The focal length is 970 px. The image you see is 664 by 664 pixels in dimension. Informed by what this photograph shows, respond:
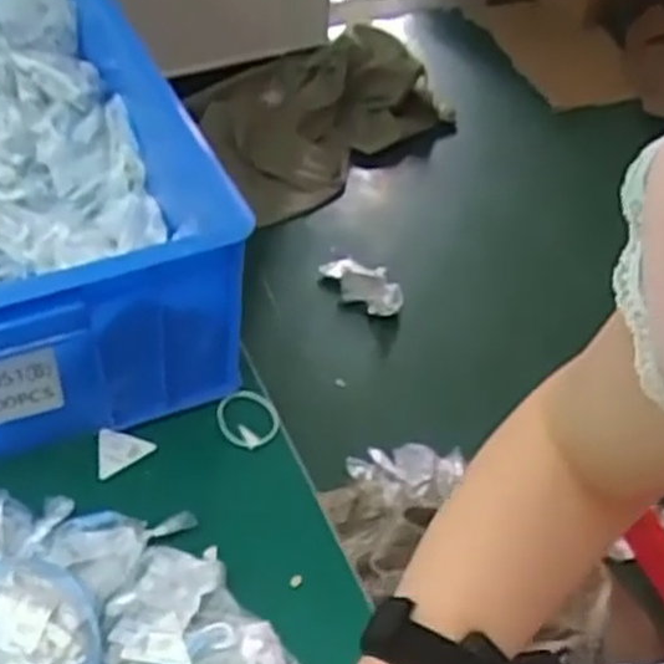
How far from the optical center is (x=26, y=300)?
537 millimetres

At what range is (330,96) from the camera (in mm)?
2210

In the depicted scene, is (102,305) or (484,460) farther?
(102,305)

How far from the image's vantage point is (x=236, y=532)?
627 millimetres

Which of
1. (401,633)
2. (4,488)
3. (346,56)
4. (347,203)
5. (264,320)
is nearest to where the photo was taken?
(401,633)

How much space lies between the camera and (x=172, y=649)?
1.813 ft

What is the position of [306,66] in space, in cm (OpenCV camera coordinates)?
(-6.2, -59.3, 223.3)

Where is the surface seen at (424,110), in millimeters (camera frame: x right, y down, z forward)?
(199, -487, 2219)

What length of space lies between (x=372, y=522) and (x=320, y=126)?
39.65 inches

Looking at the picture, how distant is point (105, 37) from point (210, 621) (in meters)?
0.450

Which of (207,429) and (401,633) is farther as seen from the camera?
(207,429)

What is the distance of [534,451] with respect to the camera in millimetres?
403

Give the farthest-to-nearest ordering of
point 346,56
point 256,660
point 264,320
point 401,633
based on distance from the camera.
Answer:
point 346,56 > point 264,320 > point 256,660 > point 401,633

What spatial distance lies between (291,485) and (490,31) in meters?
2.305

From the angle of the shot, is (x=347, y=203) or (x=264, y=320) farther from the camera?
(x=347, y=203)

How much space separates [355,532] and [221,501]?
767 mm

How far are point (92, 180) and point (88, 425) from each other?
0.653 feet

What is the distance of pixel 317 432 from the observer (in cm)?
170.5

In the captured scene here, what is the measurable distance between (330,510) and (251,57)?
3.846 ft

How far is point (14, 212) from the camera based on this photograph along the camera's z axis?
75.1 centimetres

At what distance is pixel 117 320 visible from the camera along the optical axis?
61.1 cm

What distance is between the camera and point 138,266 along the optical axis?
567 mm

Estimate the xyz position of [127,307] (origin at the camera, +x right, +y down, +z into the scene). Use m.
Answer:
(-0.129, -0.015, 0.604)
